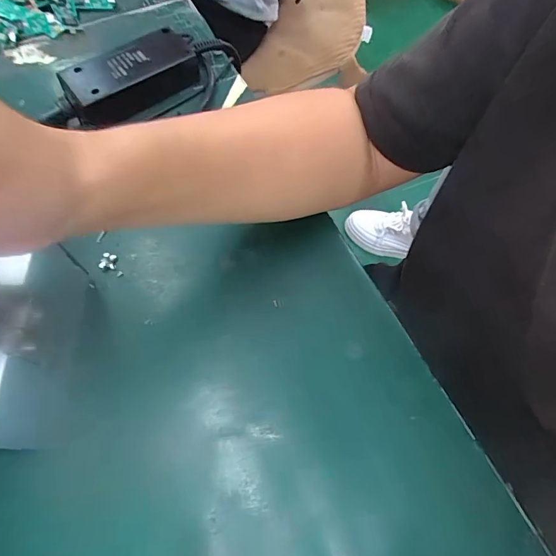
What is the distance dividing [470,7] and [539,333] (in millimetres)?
203

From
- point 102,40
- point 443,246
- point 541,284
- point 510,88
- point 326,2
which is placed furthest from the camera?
point 326,2

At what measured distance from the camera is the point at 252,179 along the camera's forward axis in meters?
0.257

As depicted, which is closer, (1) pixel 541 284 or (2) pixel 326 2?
(1) pixel 541 284

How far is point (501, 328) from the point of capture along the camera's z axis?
306mm

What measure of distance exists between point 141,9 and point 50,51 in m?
0.107

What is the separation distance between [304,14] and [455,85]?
2.087ft

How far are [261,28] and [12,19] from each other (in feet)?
1.386

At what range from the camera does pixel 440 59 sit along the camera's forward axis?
0.248m

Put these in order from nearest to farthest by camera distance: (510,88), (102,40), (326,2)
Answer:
(510,88), (102,40), (326,2)

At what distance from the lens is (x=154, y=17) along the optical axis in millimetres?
439

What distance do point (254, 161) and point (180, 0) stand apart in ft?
1.020

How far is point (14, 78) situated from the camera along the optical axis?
1.310 ft

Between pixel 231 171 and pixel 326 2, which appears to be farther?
pixel 326 2

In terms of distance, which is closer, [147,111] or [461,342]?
[461,342]

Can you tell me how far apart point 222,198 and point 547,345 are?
0.225 meters

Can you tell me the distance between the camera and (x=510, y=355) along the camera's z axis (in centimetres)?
30.0

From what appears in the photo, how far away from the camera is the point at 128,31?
0.434m

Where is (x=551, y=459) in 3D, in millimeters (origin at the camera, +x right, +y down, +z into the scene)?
(176, 116, 267)

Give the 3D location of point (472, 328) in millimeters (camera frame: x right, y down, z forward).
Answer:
(156, 40, 329)

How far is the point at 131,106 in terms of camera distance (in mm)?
366

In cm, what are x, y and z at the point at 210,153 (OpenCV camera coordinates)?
(-3.8, -7.0, 22.7)

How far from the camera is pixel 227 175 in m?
0.244
